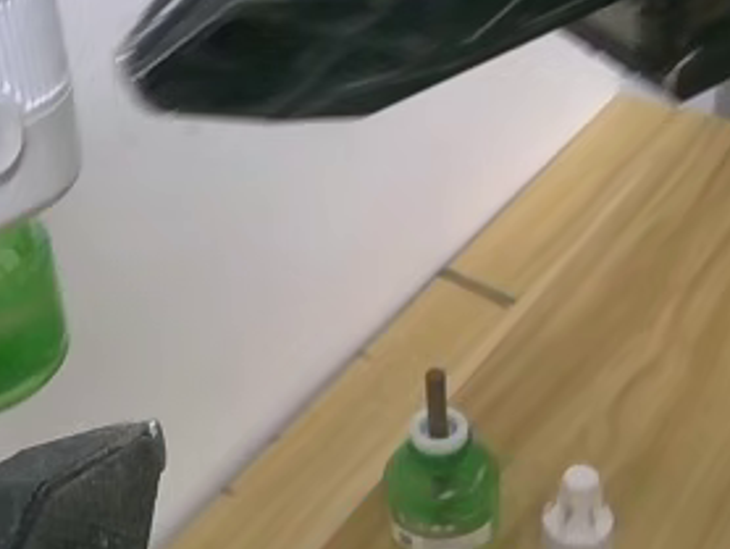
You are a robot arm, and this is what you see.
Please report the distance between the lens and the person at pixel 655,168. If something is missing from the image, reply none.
none
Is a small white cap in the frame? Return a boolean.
True
